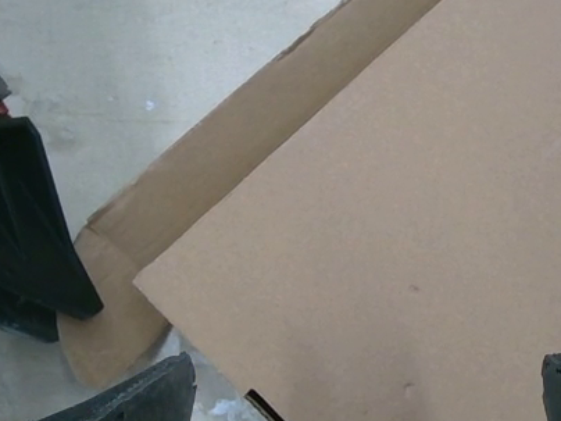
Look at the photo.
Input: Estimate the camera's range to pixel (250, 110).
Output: 11 inches
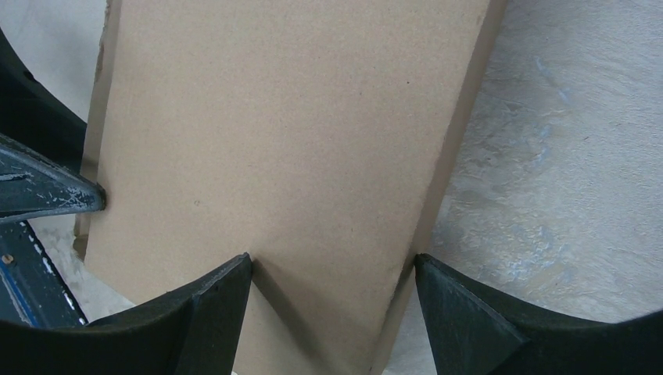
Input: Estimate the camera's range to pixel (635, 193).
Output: 6 inches
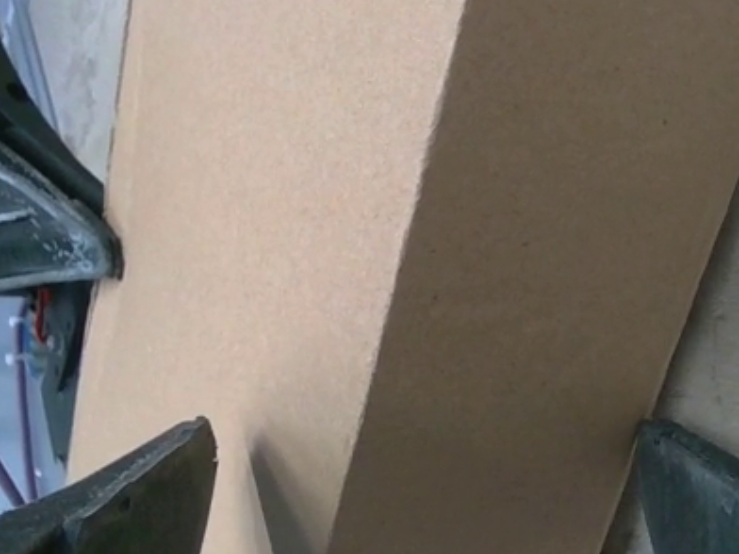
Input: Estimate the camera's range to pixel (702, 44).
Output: 5 inches
